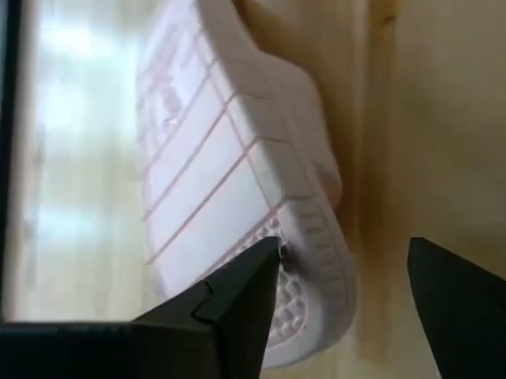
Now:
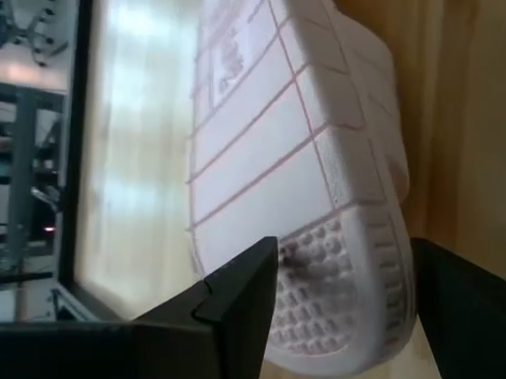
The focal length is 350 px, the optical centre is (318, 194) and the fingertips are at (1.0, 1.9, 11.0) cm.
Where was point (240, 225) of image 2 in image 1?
[195, 246]
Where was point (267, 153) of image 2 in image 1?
[210, 177]
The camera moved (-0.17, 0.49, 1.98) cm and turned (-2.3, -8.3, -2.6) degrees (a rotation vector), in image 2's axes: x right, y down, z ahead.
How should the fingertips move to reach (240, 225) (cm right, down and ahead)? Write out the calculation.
Match in image 1: (195, 246)
Lens distortion: small
Corrected for the turn = (195, 246) rotated by (2.3, 8.3, 2.6) degrees = (248, 226)
Shift in x = 248 − 240 = 8 px, too small to triangulate
Depth ≈ 13.3 cm
Right of the camera = (x − centre x) × depth / focal length = (240 − 318) × 13.3 / 350 = -3.0 cm
Down from the camera = (y − centre y) × depth / focal length = (225 − 194) × 13.3 / 350 = 1.2 cm
From the fingertips = (right, down, depth) − fingertips = (-3.0, 1.2, 13.3) − (1.0, 1.9, 11.0) = (-4.0, -0.7, 2.3) cm
Between the fingers? no
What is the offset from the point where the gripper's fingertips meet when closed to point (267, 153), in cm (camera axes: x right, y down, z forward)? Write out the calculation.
Match in image 1: (210, 177)
Lens distortion: small
Corrected for the turn = (210, 177) rotated by (2.3, 8.3, 2.6) degrees = (264, 160)
Shift in y = 160 − 153 = 7 px, too small to triangulate
Depth ≈ 12.5 cm
Right of the camera = (x − centre x) × depth / focal length = (267 − 318) × 12.5 / 350 = -1.8 cm
Down from the camera = (y − centre y) × depth / focal length = (153 − 194) × 12.5 / 350 = -1.5 cm
From the fingertips = (right, down, depth) − fingertips = (-1.8, -1.5, 12.5) − (1.0, 1.9, 11.0) = (-2.8, -3.4, 1.5) cm
Between the fingers? no
